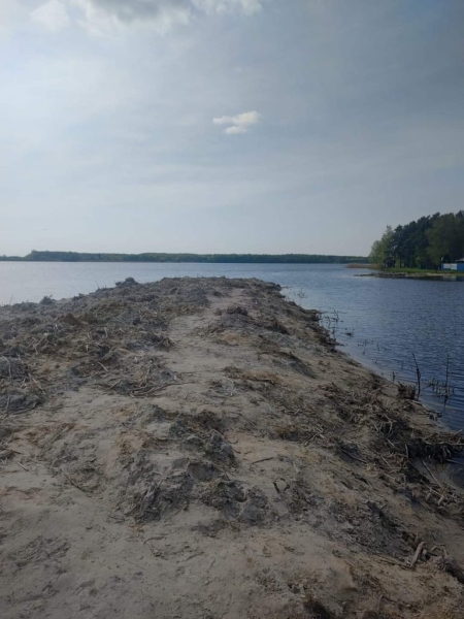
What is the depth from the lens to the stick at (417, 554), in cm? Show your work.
Edges: (423, 541), (412, 567)
Physical size across the line of sight ≈ 29.2 cm
Size in pixels = √((423 − 412)² + (567 − 541)²) = 28 px
Focal length ≈ 450 px
Distance from the camera = focal length × physical size / size in pixels = 450 × 29.2 / 28 = 469.3 cm
